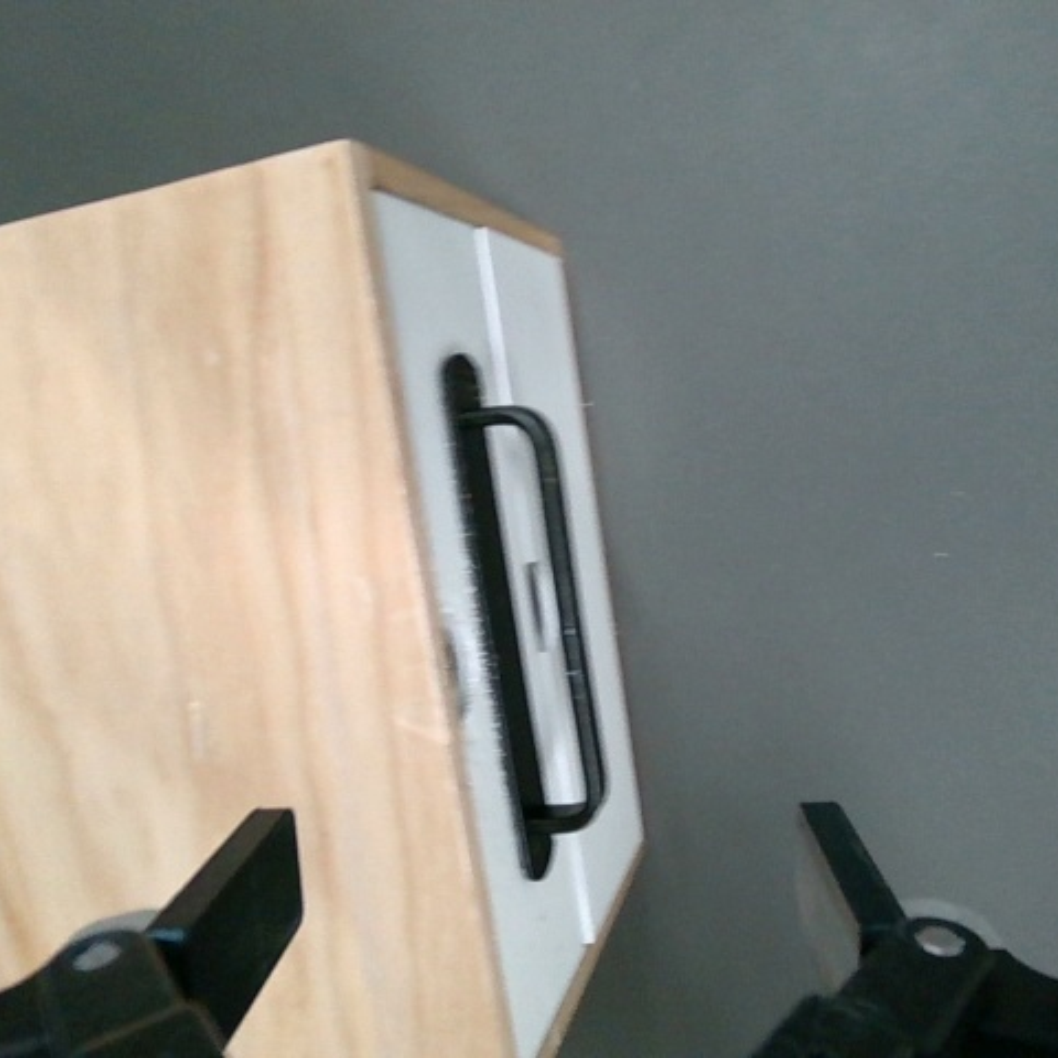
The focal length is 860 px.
The handle near column 541, row 816 is roughly 3.5 cm across.
Judging from the image, the handle near column 541, row 816 is about 16.6 cm long.
